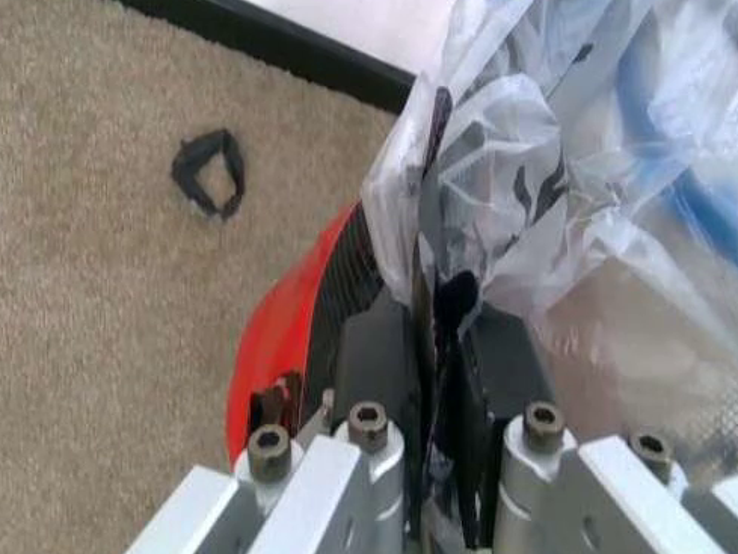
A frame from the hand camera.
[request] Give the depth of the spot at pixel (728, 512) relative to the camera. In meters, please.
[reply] 0.071 m
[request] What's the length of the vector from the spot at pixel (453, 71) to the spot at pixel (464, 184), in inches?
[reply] 0.8 in
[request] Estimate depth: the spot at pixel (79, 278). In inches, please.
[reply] 15.8 in
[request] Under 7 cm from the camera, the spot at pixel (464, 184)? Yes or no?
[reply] no
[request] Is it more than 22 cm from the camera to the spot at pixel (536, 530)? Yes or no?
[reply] no
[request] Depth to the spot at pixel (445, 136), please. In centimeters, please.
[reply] 10.7 cm
